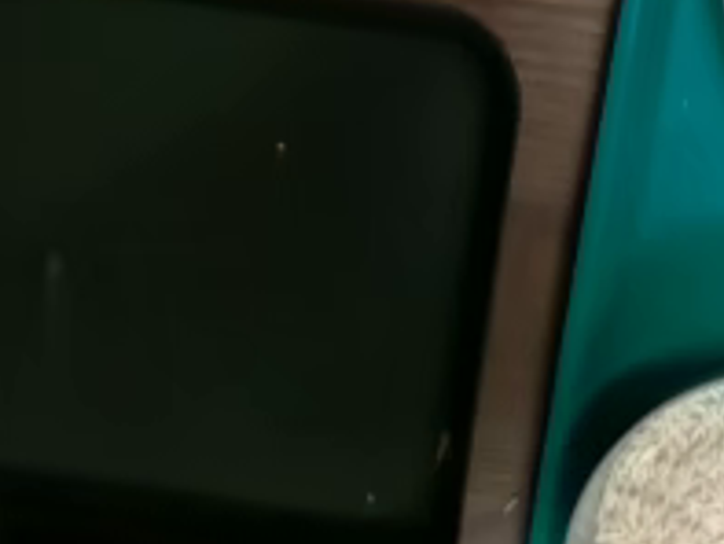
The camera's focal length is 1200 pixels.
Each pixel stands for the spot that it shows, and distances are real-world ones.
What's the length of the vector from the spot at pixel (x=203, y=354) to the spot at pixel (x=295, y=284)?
About 0.035m.
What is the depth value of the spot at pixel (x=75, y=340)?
About 0.378m.
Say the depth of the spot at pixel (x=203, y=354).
About 0.372m.
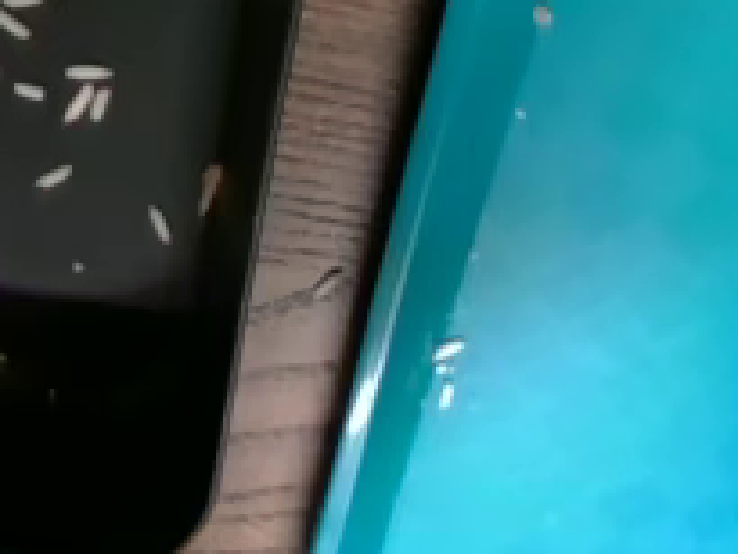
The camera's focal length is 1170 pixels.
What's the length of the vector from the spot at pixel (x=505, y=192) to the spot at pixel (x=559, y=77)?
About 0.022m.
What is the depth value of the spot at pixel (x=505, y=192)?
About 0.200m.
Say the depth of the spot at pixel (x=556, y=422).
About 0.224m.
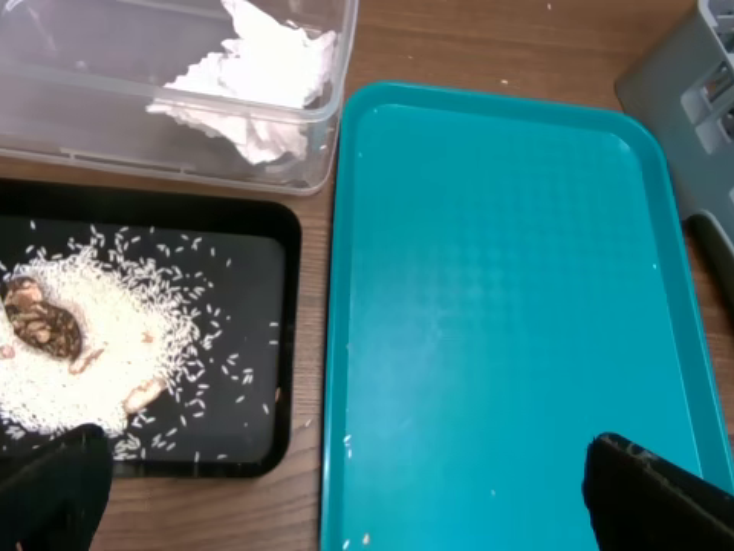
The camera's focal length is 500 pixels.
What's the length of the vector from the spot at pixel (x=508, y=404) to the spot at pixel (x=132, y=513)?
About 0.265m.
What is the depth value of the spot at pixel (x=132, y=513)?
About 0.303m.
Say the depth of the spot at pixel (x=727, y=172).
About 0.416m.
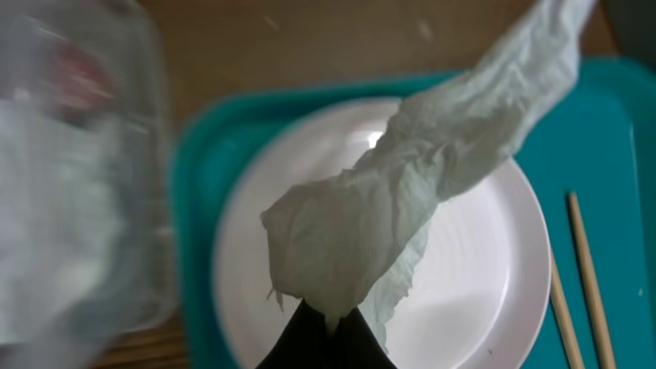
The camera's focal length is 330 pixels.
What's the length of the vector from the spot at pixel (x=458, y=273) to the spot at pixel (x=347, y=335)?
About 0.163m.
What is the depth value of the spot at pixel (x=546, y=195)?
About 0.215m.
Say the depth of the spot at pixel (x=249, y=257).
About 0.189m.
